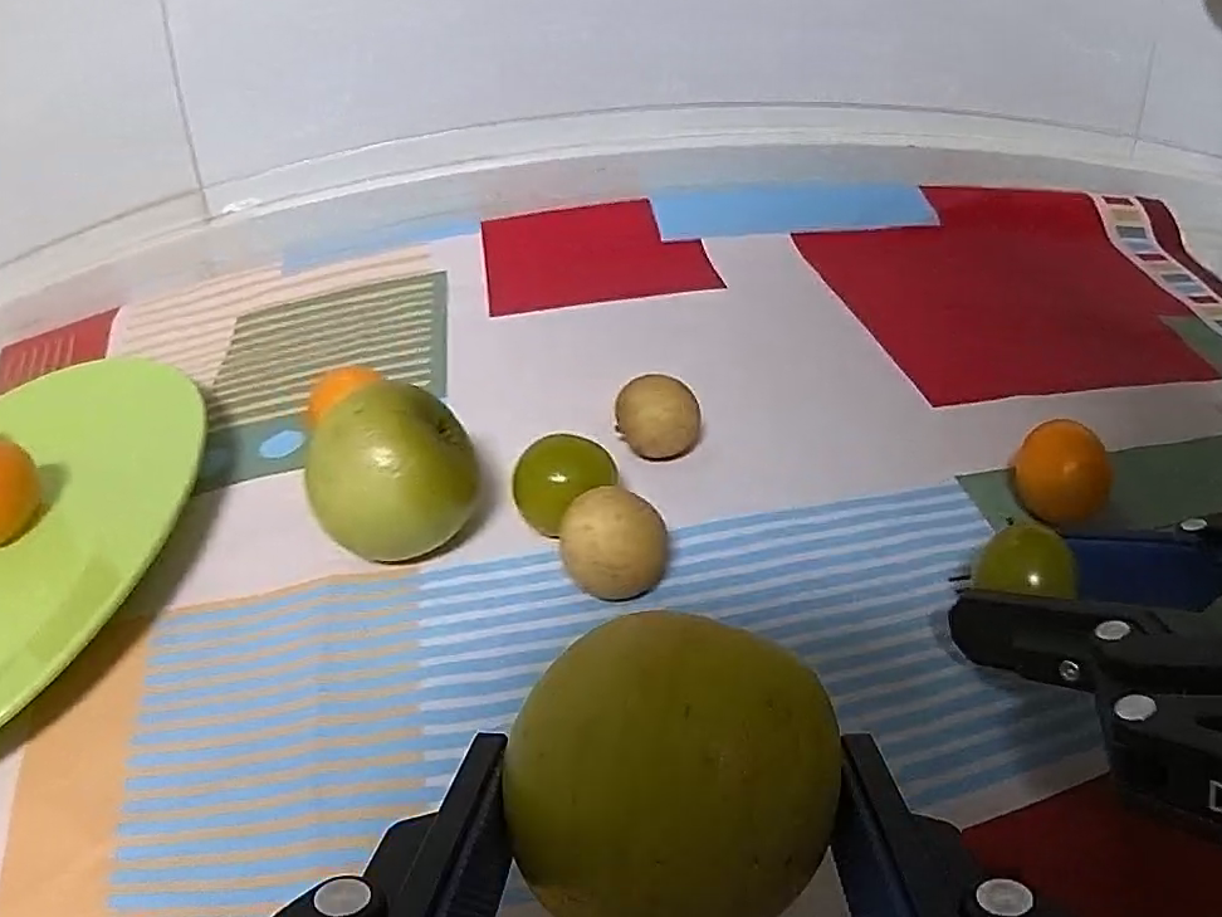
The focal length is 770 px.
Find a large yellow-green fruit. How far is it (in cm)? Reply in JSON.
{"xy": [677, 752], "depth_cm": 9.1}
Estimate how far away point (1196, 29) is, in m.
0.353
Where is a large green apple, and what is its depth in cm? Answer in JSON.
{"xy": [390, 468], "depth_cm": 18.7}
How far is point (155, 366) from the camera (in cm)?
26.3
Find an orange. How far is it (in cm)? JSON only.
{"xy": [1060, 474], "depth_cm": 21.0}
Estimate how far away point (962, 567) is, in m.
0.211
